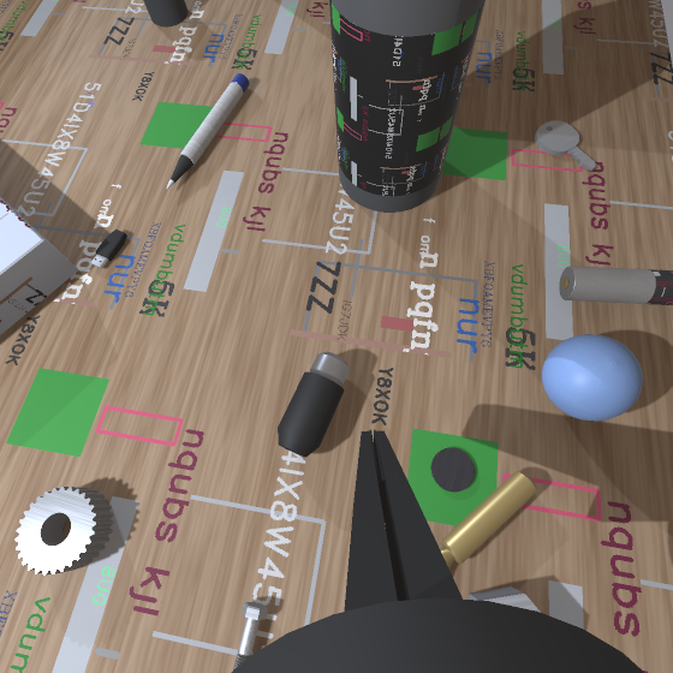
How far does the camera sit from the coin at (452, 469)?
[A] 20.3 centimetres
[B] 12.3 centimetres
[A]
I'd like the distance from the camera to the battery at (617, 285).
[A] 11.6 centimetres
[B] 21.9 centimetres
[B]
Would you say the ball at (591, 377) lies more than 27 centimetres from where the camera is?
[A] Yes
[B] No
[B]
